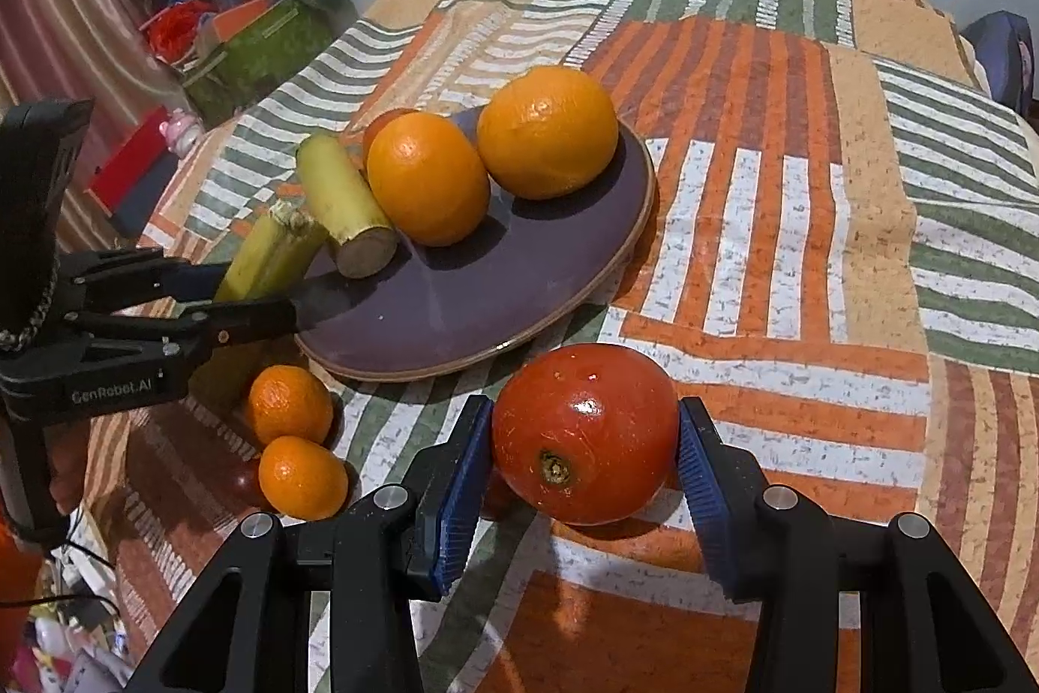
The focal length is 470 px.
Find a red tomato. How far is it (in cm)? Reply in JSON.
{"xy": [587, 417], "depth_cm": 9.6}
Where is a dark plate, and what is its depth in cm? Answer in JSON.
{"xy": [442, 309], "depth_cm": 19.2}
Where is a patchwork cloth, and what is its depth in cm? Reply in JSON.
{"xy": [866, 272], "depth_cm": 16.7}
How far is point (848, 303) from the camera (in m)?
0.159
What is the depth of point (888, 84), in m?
0.227
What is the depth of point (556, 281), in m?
0.178
